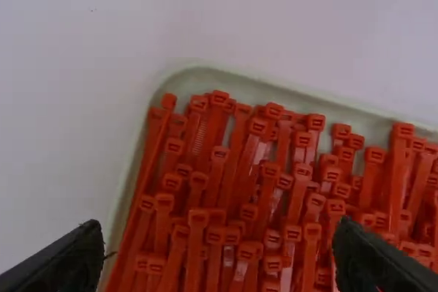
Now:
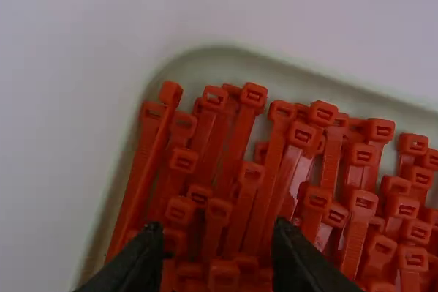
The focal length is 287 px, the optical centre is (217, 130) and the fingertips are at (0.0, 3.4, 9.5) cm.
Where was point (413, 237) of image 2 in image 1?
[338, 194]
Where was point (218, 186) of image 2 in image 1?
[199, 163]
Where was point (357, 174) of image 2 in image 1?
[301, 153]
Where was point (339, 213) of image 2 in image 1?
[286, 179]
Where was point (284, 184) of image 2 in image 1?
[248, 160]
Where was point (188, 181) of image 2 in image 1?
[178, 160]
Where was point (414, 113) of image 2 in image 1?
[342, 109]
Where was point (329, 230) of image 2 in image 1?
[281, 192]
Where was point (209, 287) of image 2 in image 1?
[189, 224]
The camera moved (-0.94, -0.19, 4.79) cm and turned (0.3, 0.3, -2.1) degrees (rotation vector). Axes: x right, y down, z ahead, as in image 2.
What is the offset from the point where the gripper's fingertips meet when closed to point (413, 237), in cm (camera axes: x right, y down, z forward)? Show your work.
Match in image 1: (338, 194)
Lens distortion: small
With the camera's turn undone = (338, 194) rotated by (-0.3, -0.3, 2.1) degrees = (334, 200)
Disparity in x = 334 - 413 = -79 px
Pixels from centre = 334 - 217 = 117 px
Depth = (focal length * move right - pixels from centre * move ahead) / disparity = (287 * (-0.94) - 117 * 4.79) / (-79) = (-269.78 - 560.43) / (-79) = -830.21 / (-79) = 10.5 cm
Right of the camera: about 7.3 cm
Down from the camera: about 4.0 cm
From the fingertips = (right, down, depth) - fingertips = (7.3, 4.0, 10.5) - (0.0, 3.4, 9.5) = (7.3, 0.6, 1.0) cm
Would closing now pinch that exact spot? no
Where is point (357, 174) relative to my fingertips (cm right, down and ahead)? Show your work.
Match in image 1: (301, 153)
Lens distortion: small
With the camera's turn undone = (301, 153) rotated by (-0.3, -0.3, 2.1) degrees = (298, 158)
Disparity in x = 298 - 357 = -59 px
Pixels from centre = 298 - 217 = 81 px
Depth = (focal length * move right - pixels from centre * move ahead) / disparity = (287 * (-0.94) - 81 * 4.79) / (-59) = (-269.78 - 387.99) / (-59) = -657.77 / (-59) = 11.1 cm
Right of the camera = (x - centre x) * depth / focal length = (357 - 217) * 11.1 / 287 = 5.4 cm
Down from the camera = (y - centre y) * depth / focal length = (174 - 130) * 11.1 / 287 = 1.7 cm
From the fingertips = (right, down, depth) - fingertips = (5.4, 1.7, 11.1) - (0.0, 3.4, 9.5) = (5.4, -1.7, 1.6) cm
Would closing now pinch that exact spot? no
